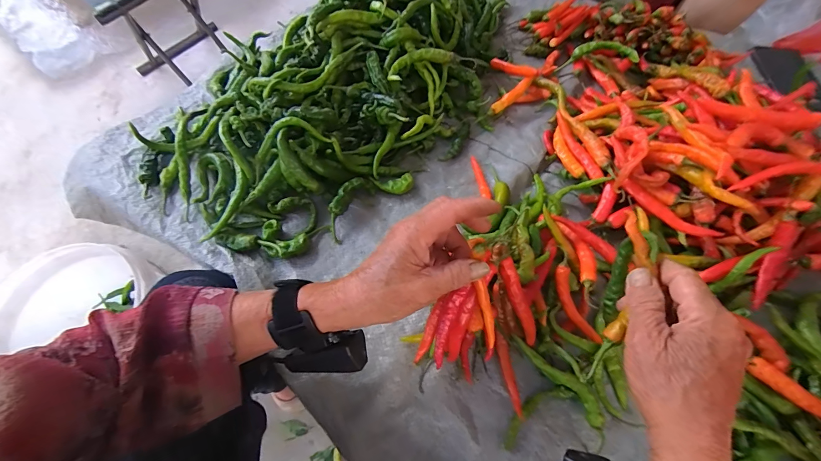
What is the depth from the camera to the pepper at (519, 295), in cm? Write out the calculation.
Edge pixels: (503, 259), (535, 342)
Physical size across the line of sight ≈ 8.4 cm
Apparent size = √((535 − 503)² + (342 − 259)²) = 89 px
Focal length ≈ 350 px
Distance from the camera = focal length × physical size / apparent size = 350 × 8.4 / 89 = 33.0 cm
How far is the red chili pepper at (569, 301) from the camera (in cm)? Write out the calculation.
Edge pixels: (561, 263), (598, 343)
Physical size across the line of sight ≈ 9.0 cm
Apparent size = √((598 − 561)² + (343 − 263)²) = 88 px
Distance from the camera = focal length × physical size / apparent size = 350 × 9.0 / 88 = 35.8 cm
